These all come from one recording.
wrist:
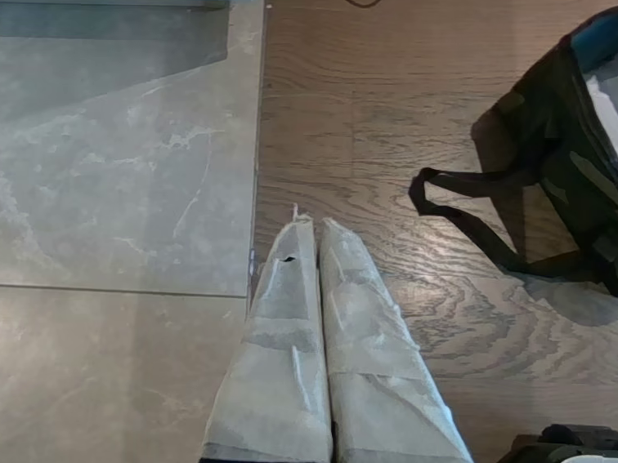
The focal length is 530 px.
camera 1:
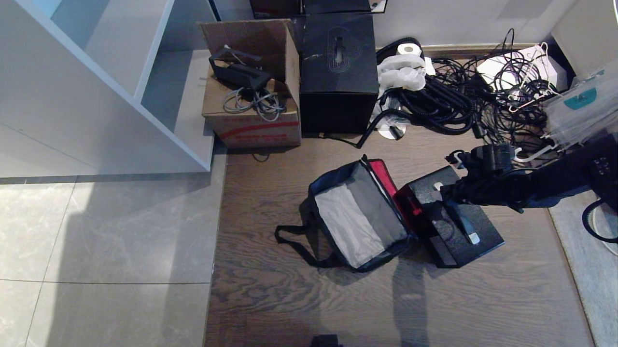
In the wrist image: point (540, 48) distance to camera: 79.9 cm
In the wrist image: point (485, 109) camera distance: 76.7 cm
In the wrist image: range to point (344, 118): 75.1 cm
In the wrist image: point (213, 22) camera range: 78.0 cm
